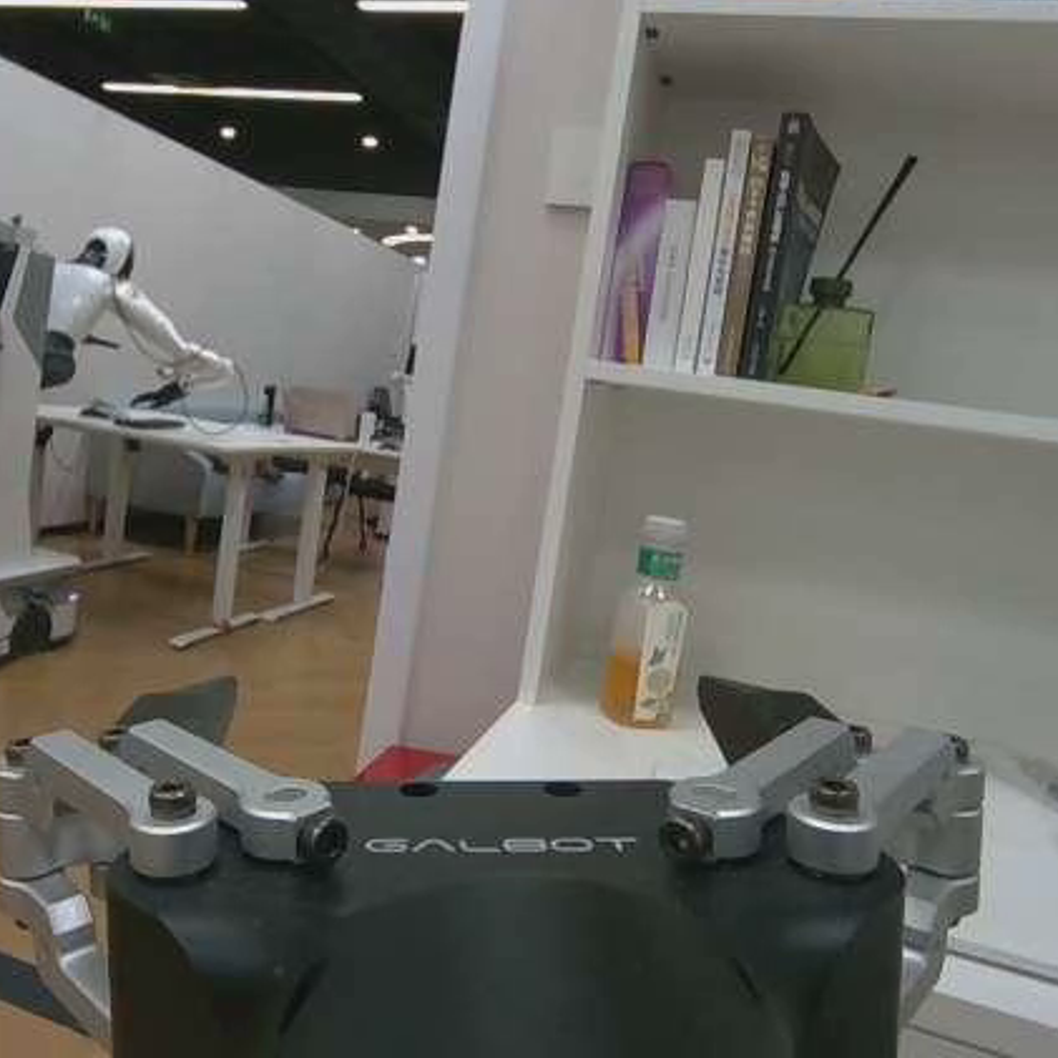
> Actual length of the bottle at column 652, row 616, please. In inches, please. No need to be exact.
8 in
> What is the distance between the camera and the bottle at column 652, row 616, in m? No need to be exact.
0.93 m
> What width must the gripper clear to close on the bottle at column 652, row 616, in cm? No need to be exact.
7 cm
